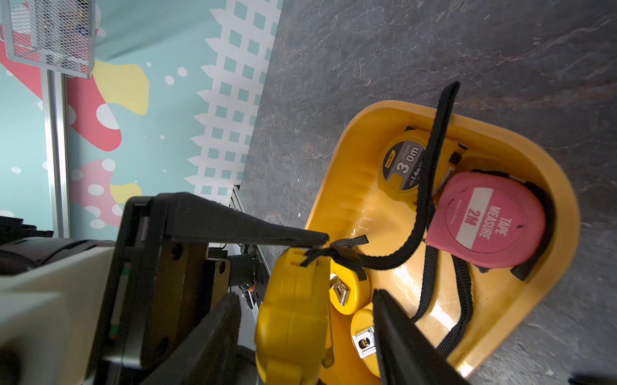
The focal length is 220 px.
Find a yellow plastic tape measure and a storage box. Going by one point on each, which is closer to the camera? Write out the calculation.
Yellow plastic tape measure: at (290, 320), depth: about 8.0 cm
Storage box: at (350, 186), depth: about 25.4 cm
Depths: 8.0 < 25.4
Answer: yellow plastic tape measure
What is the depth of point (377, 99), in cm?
26.4
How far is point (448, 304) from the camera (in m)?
0.178
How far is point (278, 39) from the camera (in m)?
0.536
